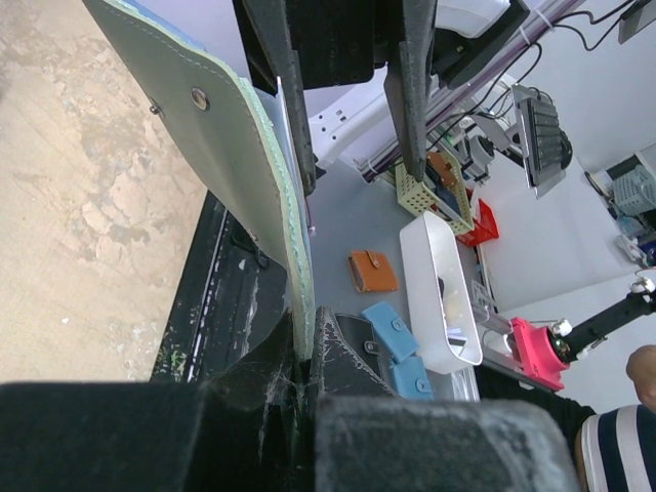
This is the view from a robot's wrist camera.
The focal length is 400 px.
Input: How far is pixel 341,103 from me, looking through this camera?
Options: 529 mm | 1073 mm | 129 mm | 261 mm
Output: 529 mm
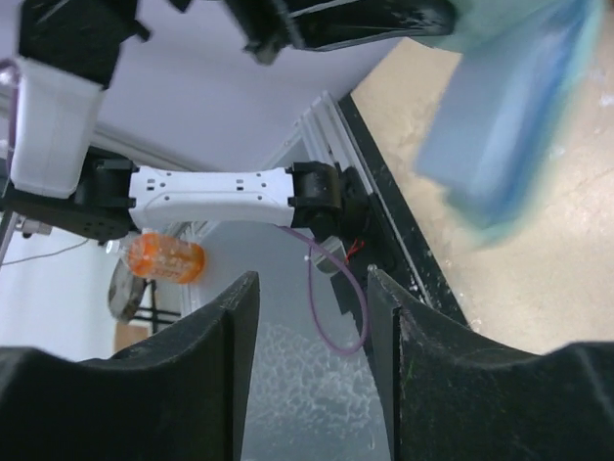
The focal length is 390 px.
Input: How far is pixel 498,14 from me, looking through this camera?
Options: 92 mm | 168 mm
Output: 168 mm
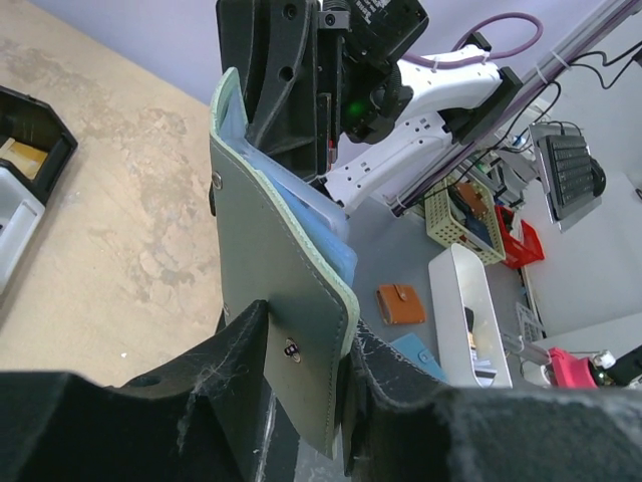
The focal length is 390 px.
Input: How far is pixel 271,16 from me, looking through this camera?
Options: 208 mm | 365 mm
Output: 208 mm
